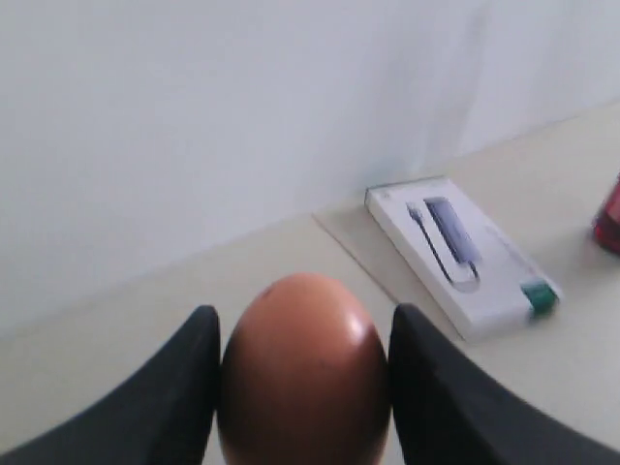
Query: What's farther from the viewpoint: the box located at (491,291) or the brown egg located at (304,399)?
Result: The box
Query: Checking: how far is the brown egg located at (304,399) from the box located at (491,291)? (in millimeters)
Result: Approx. 428mm
